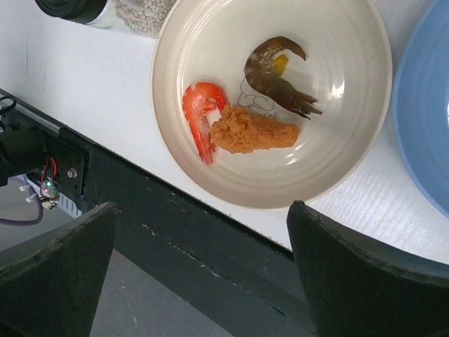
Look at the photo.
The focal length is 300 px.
1. Is 'go right' good advice for getting the gripper to the dark brown shrimp, judging by the camera view?
A. yes B. no
A.
2. Should someone push the dark brown shrimp rightward, as the camera sees it, to bring it within the gripper's reach?
A. no B. yes
A.
3. Suppose the arm on whichever side of the frame is closer handles the blue plate near (447, 89). Is that the left-side arm?
A. no B. yes
A.
4. If the blue plate near (447, 89) were dragged vertically to the bottom of the photo, would the bottom-right quarter contain it?
A. no B. yes
B.
